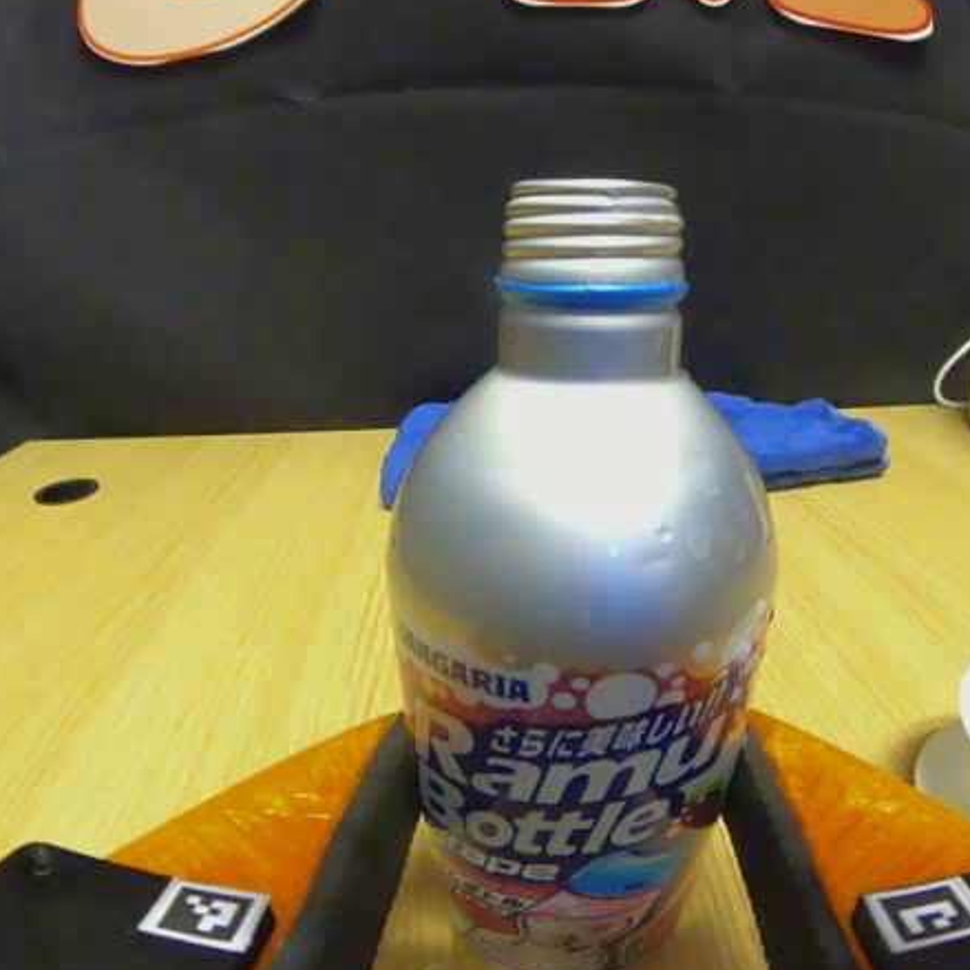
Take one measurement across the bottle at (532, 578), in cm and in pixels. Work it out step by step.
Real size ≈ 5.3 cm
Endpoints: (389, 578), (772, 578)
Size in pixels = 772 - 389 = 383 px
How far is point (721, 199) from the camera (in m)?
0.487
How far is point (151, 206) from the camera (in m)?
0.458
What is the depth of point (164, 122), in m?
0.432
